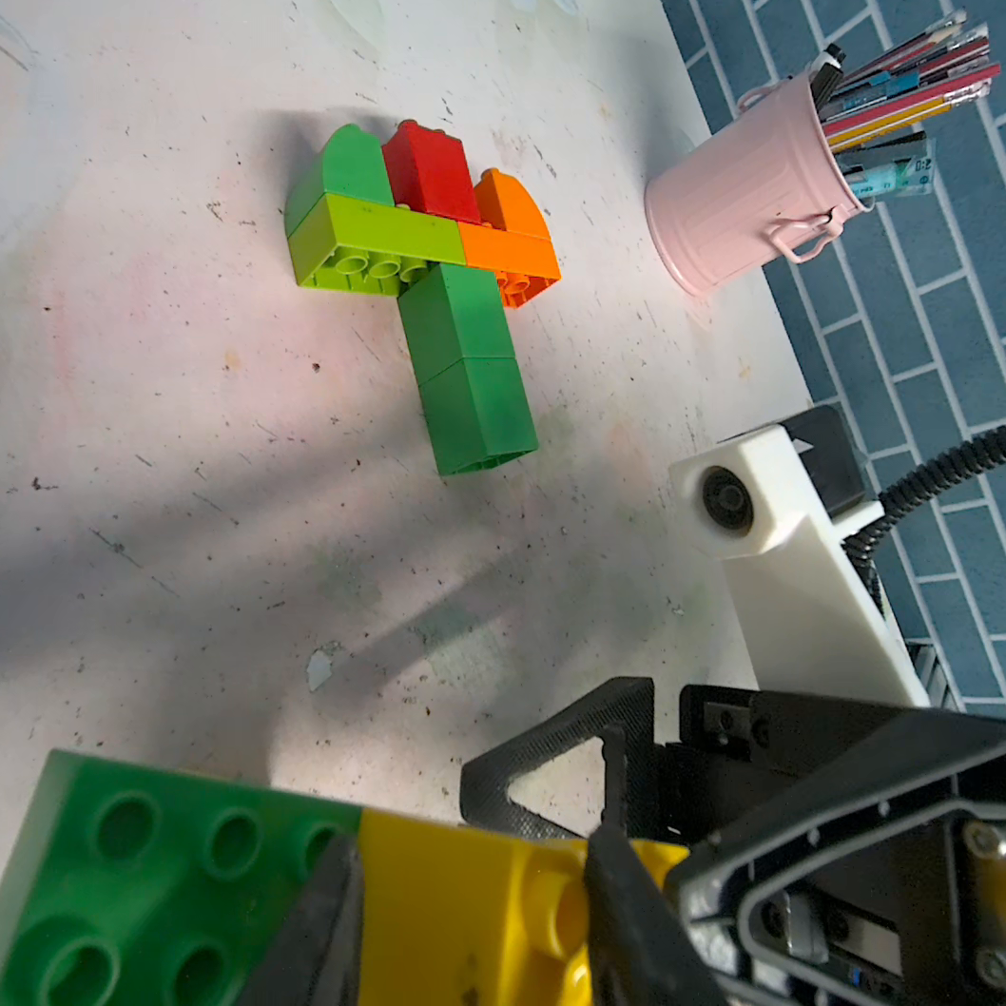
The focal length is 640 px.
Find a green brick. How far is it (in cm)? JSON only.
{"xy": [352, 164], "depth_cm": 24.4}
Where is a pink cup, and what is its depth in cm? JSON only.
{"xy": [757, 195], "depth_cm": 41.2}
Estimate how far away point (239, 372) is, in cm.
22.9
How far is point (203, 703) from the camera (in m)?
0.196
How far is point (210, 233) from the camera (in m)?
0.234
